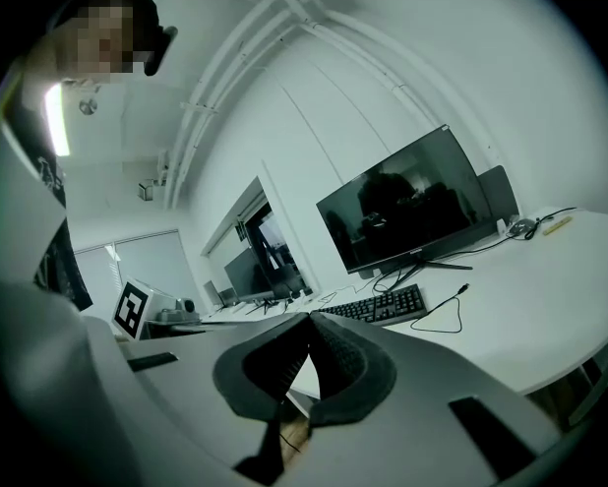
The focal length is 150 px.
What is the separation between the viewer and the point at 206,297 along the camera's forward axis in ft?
8.096

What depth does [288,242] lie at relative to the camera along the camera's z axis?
1.121 metres

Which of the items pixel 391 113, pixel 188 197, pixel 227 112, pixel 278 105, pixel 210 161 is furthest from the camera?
pixel 188 197

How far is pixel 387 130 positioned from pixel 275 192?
84.5 cm

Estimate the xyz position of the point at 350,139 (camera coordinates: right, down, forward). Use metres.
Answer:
(0.262, -0.592, 0.720)

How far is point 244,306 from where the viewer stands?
1.558 m

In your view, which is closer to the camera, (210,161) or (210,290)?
(210,161)

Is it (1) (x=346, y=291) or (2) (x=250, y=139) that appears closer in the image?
(1) (x=346, y=291)

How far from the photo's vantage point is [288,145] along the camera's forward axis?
955 millimetres

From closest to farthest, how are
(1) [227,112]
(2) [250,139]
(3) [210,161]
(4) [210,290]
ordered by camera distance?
(2) [250,139] < (1) [227,112] < (3) [210,161] < (4) [210,290]

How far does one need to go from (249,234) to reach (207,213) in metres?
0.868

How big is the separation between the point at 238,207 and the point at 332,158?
46.29 inches

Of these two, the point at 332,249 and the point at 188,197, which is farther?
the point at 188,197

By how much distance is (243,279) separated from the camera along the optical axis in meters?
1.179

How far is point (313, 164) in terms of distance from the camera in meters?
0.888

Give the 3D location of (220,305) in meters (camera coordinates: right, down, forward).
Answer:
(-1.322, 0.988, 2.123)

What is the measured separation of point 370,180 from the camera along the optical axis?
51.8 cm

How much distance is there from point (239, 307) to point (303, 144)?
169.1 centimetres

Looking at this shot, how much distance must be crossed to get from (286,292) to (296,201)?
68.1cm

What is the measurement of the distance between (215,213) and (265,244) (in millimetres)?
805

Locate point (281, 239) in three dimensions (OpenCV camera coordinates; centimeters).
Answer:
(-23.5, -4.2, 157.6)

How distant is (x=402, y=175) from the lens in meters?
0.443

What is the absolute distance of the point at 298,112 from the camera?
850mm
